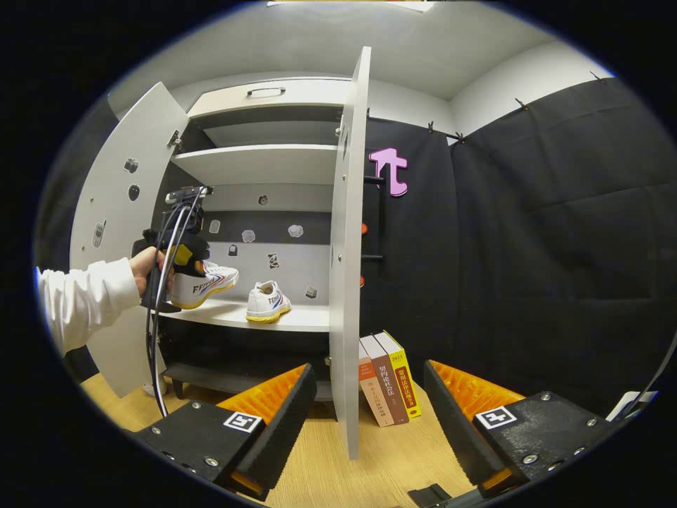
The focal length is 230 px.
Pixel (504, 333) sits 654 millimeters from the camera.
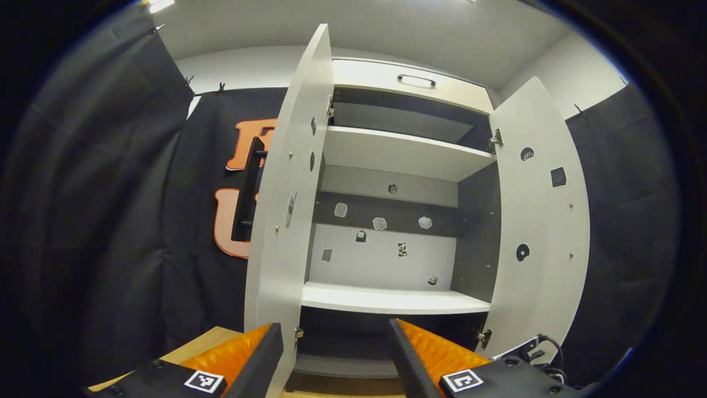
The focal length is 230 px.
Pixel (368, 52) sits 1773 millimeters from the camera.
